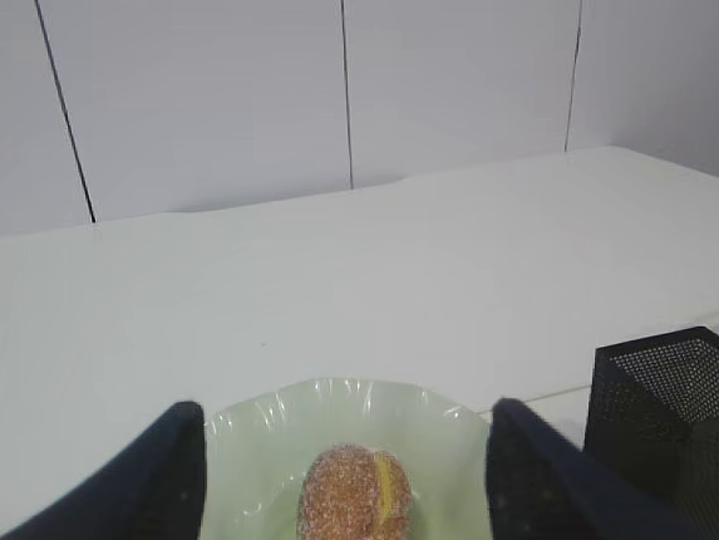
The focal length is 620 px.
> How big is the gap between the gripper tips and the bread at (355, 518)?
Approximately 213 millimetres.
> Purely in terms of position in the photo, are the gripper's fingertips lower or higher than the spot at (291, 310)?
Lower.
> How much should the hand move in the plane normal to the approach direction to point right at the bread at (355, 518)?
7 millimetres to the right, 152 millimetres down.
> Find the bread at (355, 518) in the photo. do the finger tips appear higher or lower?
Higher.
